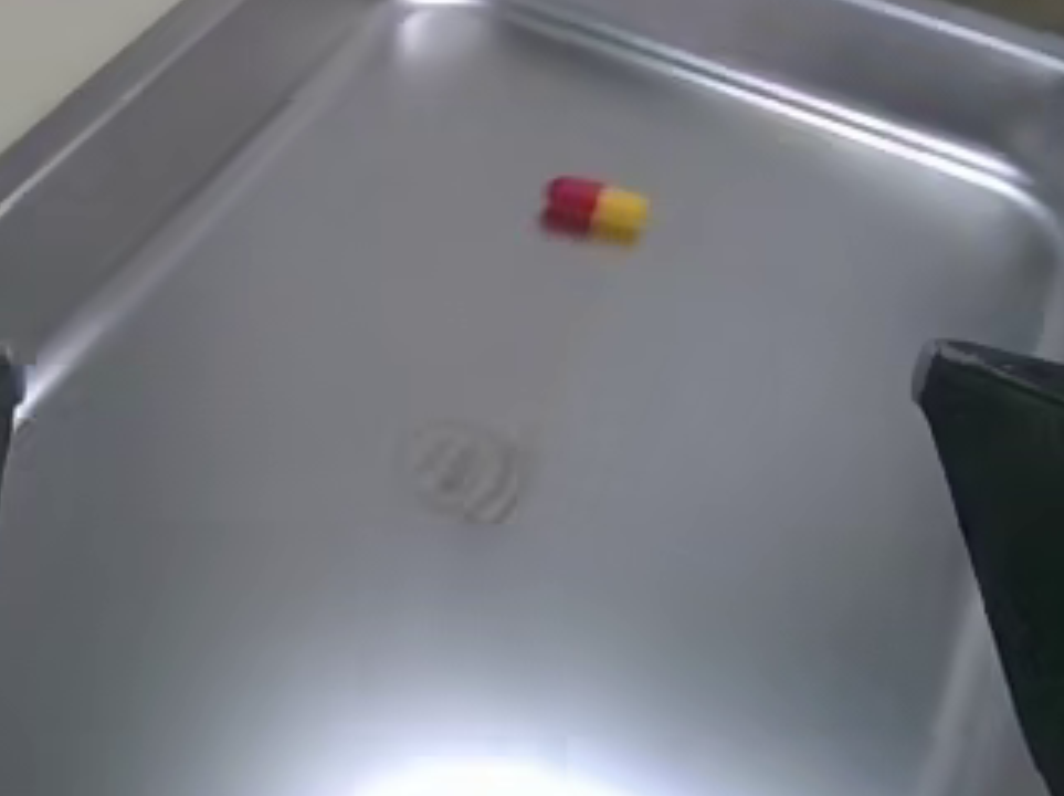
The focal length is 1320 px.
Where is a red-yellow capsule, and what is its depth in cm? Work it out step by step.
Location: (588, 207)
Endpoints: (548, 200), (646, 219)
Size in pixels = √((646 − 548)² + (219 − 200)²) = 100 px
Physical size ≈ 2.0 cm
Distance from the camera = focal length × physical size / size in pixels = 1320 × 2.0 / 100 = 26.4 cm
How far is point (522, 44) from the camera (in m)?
0.306
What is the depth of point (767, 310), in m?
0.252
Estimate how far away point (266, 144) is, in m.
0.272
